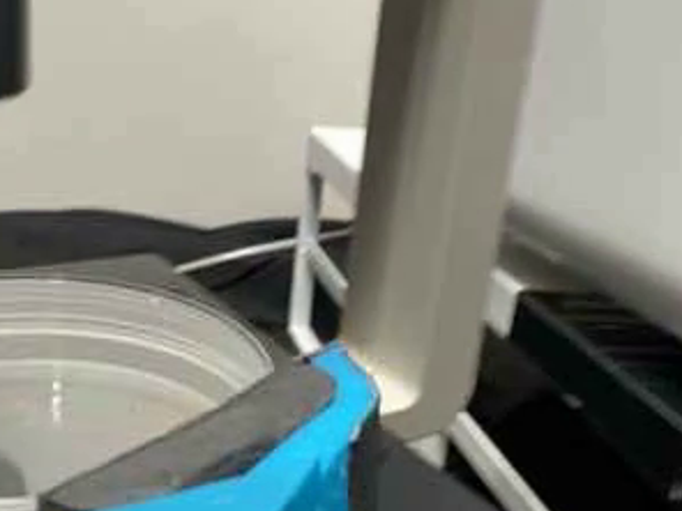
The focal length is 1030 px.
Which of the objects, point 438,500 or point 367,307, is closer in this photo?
point 438,500

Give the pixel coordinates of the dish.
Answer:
(56, 397)

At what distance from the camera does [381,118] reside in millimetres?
287

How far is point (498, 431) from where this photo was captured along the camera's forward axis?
49.9 cm

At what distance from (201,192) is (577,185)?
0.59m

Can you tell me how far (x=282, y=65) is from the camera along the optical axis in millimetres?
922

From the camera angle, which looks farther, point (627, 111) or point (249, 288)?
point (249, 288)

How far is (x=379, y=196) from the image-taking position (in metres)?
0.29

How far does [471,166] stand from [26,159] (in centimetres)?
67.7

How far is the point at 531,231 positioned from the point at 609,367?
7.5cm

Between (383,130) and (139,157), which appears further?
(139,157)

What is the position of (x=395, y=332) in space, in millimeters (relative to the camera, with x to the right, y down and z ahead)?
(15, 22, 296)

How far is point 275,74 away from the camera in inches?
36.39

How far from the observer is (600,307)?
43.5cm

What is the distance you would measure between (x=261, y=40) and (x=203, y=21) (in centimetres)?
5.4

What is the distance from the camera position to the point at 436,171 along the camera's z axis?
0.896ft

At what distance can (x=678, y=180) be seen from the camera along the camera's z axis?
33.7 centimetres

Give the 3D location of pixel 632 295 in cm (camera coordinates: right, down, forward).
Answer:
(10.5, 1.5, 37.5)
